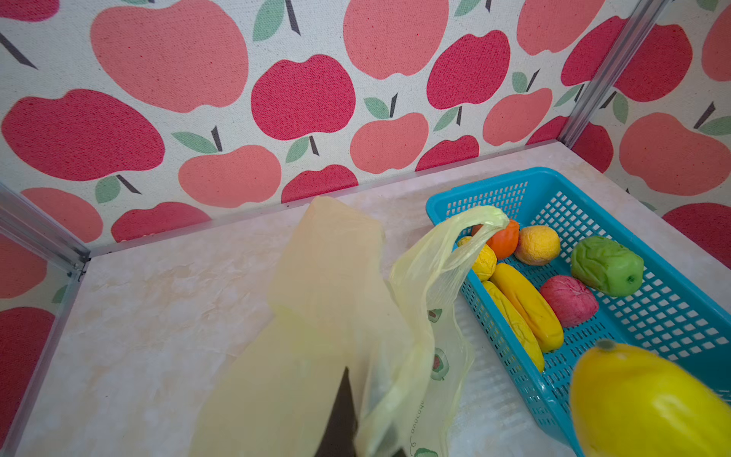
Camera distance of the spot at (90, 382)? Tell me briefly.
The spot at (90, 382) sits about 359 millimeters away.
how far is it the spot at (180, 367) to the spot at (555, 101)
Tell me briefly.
Around 931 millimeters.
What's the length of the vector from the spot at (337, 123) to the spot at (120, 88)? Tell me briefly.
Approximately 330 millimeters.
